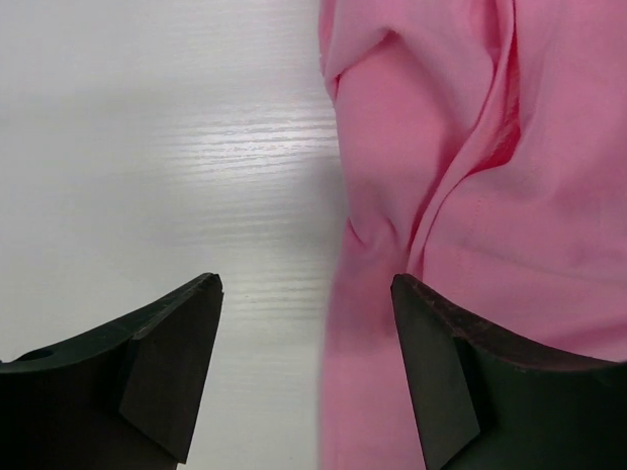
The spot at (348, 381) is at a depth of 9 inches.
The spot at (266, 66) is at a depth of 7 inches.
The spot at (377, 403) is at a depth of 9 inches.
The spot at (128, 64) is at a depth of 8 inches.
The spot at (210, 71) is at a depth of 7 inches.
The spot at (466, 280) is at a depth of 7 inches.
